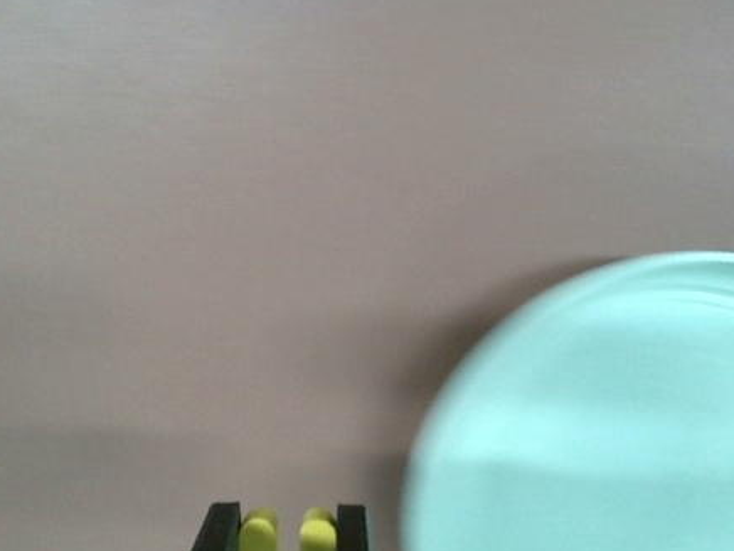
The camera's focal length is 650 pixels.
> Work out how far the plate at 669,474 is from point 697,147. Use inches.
Around 4.9 in
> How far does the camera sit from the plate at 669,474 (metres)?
Around 0.256 m
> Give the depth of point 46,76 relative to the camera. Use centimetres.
Around 23.4 cm
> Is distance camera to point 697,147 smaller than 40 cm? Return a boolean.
True
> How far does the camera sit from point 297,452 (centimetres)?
Around 25.5 cm
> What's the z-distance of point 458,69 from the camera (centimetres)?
Around 23.7 cm
